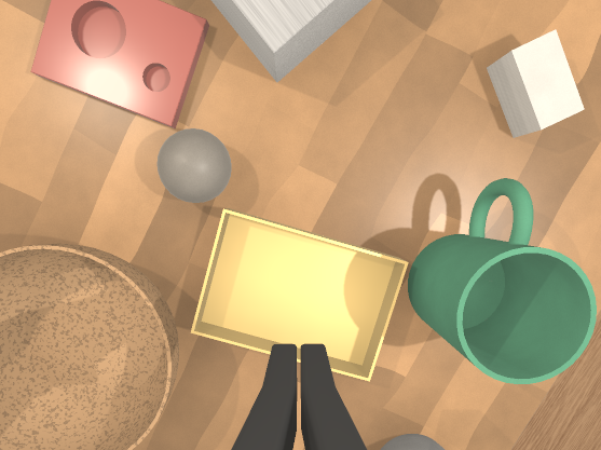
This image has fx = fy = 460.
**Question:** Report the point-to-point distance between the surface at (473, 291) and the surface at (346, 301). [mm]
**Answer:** 92

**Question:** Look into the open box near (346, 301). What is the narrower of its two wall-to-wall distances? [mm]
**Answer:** 82

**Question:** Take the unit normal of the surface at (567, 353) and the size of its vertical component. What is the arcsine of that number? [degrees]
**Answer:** 1

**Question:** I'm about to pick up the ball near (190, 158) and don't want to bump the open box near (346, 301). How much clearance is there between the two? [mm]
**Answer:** 9

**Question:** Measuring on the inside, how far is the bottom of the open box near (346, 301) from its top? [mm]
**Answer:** 25

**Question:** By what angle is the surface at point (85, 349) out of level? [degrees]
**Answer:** 0

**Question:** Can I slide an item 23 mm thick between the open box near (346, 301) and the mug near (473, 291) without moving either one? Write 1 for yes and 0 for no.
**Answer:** 0

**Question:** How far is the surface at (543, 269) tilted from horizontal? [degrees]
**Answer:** 90

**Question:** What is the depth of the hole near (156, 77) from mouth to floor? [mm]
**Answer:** 7

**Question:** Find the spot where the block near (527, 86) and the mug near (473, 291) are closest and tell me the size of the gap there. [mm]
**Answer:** 43

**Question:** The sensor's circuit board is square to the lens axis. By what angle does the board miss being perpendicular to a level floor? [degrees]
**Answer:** 87

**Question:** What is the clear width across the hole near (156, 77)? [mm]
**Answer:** 18

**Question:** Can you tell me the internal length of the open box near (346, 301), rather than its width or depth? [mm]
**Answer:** 123

